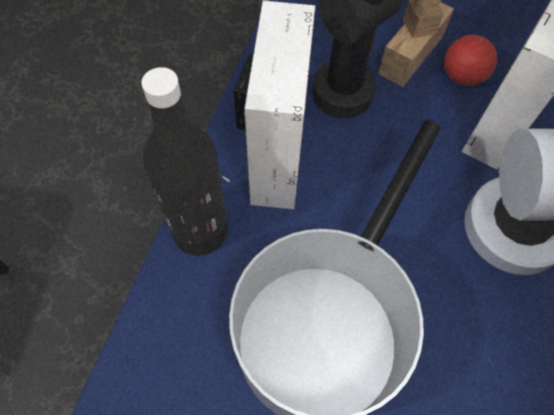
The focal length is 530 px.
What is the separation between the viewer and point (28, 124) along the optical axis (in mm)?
1697

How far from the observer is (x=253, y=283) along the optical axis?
2.024 ft

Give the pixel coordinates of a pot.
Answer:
(331, 313)

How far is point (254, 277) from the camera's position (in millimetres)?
607

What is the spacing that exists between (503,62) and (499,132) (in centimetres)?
21.5

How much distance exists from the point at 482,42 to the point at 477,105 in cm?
9.4

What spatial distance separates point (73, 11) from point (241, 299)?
5.633 feet

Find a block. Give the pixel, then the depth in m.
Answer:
(421, 23), 0.773 m

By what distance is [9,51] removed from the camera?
1.835 metres

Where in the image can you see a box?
(278, 102)

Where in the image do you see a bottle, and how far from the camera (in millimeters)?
(183,169), 518 millimeters

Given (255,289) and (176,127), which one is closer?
(176,127)

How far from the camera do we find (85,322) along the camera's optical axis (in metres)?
1.408

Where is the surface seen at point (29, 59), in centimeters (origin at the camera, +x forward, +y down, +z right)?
(182.0, -51.3, -85.4)

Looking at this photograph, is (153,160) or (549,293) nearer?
(153,160)

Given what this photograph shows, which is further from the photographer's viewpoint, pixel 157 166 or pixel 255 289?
pixel 255 289

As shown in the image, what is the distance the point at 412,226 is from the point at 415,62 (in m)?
0.263

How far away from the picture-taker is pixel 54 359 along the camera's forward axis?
1.364m

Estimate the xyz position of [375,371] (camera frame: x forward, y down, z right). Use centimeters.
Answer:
(62.9, 19.6, 11.7)

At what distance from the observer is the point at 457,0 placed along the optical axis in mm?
921

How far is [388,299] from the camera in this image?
2.084ft
